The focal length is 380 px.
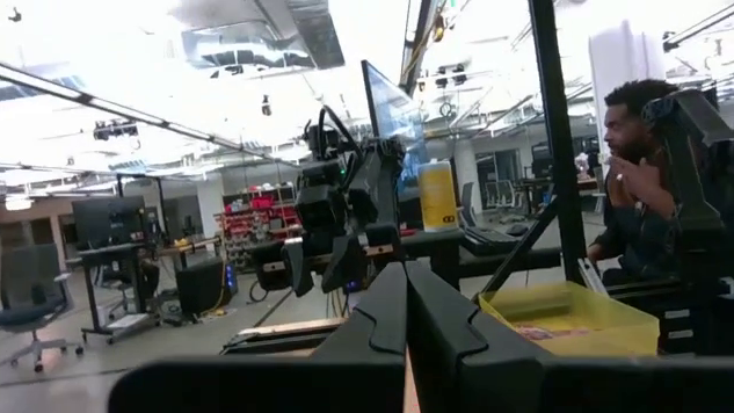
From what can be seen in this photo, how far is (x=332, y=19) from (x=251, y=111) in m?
1.970

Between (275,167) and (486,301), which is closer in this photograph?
(486,301)

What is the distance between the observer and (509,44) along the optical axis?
4.642 meters

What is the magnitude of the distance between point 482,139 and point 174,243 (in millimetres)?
4305

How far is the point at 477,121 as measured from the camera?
491.5 cm

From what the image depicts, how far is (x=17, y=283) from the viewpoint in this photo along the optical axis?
350.7 centimetres

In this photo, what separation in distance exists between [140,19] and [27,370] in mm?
3400

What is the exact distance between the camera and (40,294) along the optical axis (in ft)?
11.769

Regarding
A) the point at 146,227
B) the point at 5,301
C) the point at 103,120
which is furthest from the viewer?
the point at 103,120

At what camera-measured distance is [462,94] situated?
4.896 m

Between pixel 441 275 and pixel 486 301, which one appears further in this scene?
pixel 441 275

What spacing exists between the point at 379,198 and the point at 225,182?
16.160 feet

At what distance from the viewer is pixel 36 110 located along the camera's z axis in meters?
4.348

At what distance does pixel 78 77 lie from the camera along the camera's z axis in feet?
12.420

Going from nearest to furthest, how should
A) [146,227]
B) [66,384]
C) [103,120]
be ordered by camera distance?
[66,384] → [146,227] → [103,120]

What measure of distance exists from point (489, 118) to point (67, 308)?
17.001 feet

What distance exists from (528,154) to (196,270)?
4.392 metres

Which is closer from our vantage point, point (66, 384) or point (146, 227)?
point (66, 384)

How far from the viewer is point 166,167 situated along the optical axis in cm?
514.2

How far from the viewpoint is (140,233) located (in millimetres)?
4143

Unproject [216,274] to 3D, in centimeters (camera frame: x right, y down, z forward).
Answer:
(-185.3, 83.6, 461.5)

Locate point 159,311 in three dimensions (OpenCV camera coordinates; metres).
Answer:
(-2.508, 1.270, 4.518)

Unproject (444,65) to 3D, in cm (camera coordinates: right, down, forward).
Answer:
(100.3, -181.6, 483.8)
